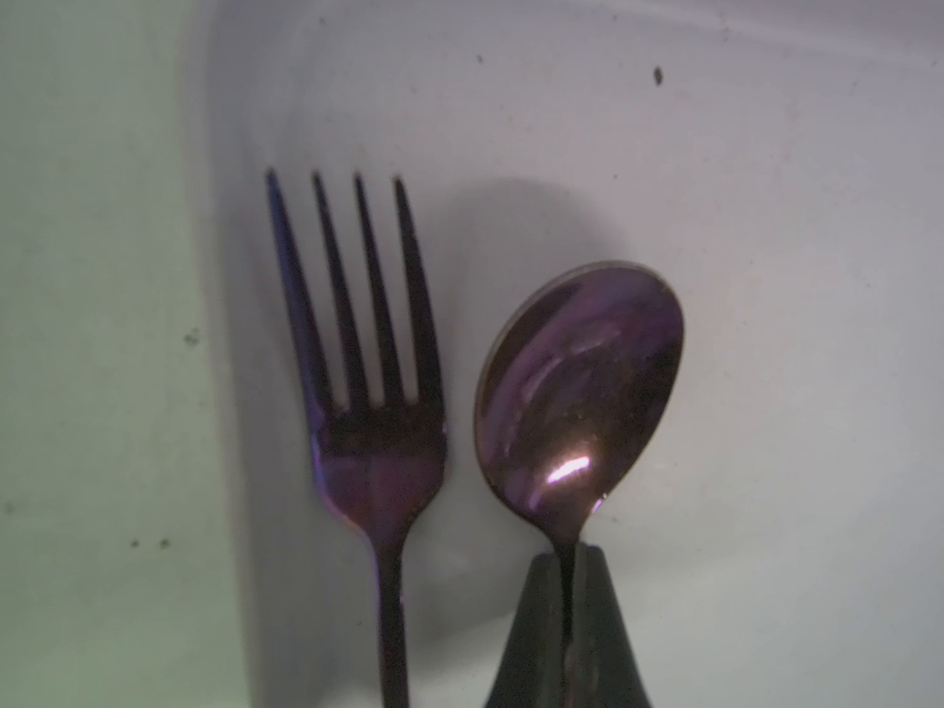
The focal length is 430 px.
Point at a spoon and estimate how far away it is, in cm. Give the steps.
Pixel: (582, 362)
Edges: (476, 397), (633, 463)
Size in pixels = sqrt((633 - 476)^2 + (463 - 397)^2) = 170 px
Real size: about 3.4 cm
Depth = focal length * real size / size in pixels = 430 * 3.4 / 170 = 8.6 cm
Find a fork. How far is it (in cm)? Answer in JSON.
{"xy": [377, 447], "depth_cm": 8.0}
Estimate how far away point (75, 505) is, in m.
0.07
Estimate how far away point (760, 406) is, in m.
0.10
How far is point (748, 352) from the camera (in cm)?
10.1
